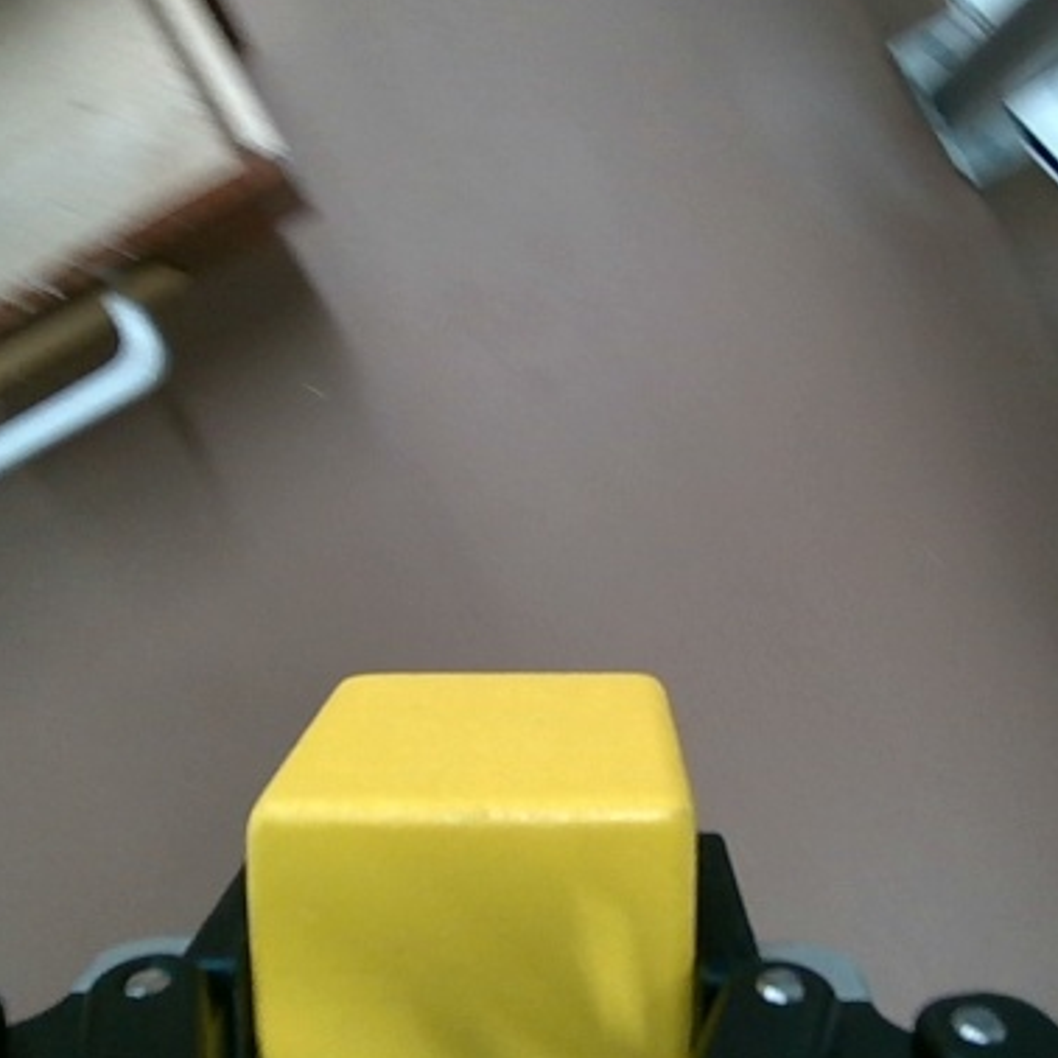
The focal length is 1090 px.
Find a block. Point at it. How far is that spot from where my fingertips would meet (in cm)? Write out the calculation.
Where the fingertips would meet: at (501, 891), depth: about 16.4 cm
Block: at (474, 841), depth: about 11.7 cm
Forward = object depth - fingertip depth = 11.7 - 16.4 = -4.7 cm
Right of the fingertips: about 0.0 cm
Down from the fingertips: about -2.2 cm
Distance = sqrt(forward^2 + right^2 + down^2) = sqrt((-4.7)^2 + 0.0^2 + (-2.2)^2) = 5.2 cm
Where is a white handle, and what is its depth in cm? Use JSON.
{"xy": [132, 373], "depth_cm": 41.7}
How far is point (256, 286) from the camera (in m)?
0.57
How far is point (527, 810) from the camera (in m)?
0.12
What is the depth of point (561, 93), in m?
0.58
